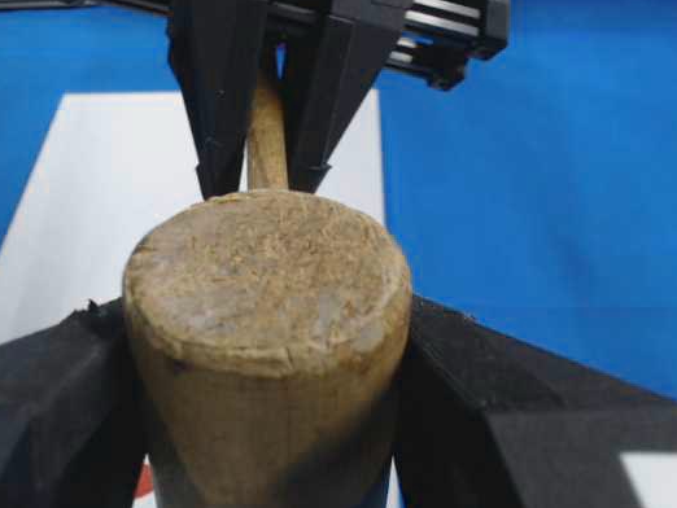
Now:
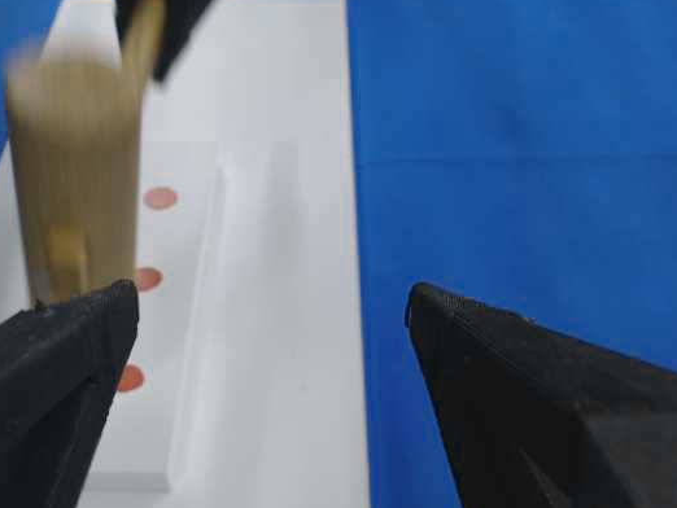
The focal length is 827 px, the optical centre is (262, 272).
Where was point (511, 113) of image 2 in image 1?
[574, 254]
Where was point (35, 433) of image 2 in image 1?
on the gripper
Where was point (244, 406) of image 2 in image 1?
out of view
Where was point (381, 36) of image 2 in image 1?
[421, 152]
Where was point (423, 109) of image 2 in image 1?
[471, 246]
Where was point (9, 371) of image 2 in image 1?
on the gripper
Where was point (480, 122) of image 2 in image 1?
[538, 265]
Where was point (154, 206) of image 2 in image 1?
hidden
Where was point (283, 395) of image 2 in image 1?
out of view
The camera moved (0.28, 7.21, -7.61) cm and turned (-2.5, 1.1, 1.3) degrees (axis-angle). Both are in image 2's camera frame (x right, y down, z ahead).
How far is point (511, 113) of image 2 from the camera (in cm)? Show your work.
In image 1: (574, 254)
Lens distortion: small
Without the rotation = (574, 254) rotated by (2.5, -1.1, -1.3) degrees = (556, 211)
Disparity in y = 211 − 113 = 98 px
Pixels from centre = 211 − 272 = -61 px
Depth = (focal length × move down − pixels from centre × move ahead) ÷ disparity = (827 × 7.21 − (-61) × (-7.61)) ÷ 98 = (5962.67 − 464.21) ÷ 98 = 5498.46 ÷ 98 = 56.1 cm
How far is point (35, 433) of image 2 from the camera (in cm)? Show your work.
In image 1: it moves with the camera, so can't triangulate
Depth ≈ 13.7 cm
